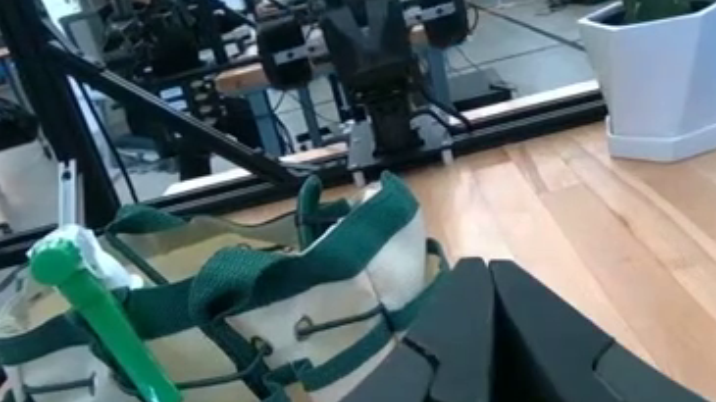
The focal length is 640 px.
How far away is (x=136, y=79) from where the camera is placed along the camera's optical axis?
84.34 inches

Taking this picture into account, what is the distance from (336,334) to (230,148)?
1.772 feet

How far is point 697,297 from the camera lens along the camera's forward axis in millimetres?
383

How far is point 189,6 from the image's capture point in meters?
2.32

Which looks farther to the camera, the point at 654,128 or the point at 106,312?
the point at 654,128

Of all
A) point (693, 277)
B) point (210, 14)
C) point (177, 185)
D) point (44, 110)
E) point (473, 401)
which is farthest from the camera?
point (210, 14)

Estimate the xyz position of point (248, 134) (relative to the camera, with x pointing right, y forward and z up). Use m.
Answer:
(-0.365, 2.212, 0.229)

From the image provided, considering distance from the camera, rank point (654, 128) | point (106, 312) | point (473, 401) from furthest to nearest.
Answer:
1. point (654, 128)
2. point (106, 312)
3. point (473, 401)

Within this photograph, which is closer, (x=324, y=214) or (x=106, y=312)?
(x=106, y=312)

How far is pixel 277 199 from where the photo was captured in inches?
30.59

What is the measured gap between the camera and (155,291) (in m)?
0.25

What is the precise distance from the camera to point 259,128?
6.926 ft

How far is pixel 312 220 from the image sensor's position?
292 millimetres

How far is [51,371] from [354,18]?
388 mm

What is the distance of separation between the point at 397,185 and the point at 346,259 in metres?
0.05

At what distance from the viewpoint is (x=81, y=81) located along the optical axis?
741 millimetres

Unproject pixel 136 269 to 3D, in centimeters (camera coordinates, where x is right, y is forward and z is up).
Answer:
(-10.0, 30.5, -3.1)

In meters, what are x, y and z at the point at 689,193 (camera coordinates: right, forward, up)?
(0.281, 0.508, 0.006)

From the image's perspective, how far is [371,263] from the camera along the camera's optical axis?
260 mm

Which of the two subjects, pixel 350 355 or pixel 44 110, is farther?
pixel 44 110

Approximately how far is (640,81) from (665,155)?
7.7 cm

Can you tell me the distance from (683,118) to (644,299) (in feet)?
0.79

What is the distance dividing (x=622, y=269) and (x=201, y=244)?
0.940 feet
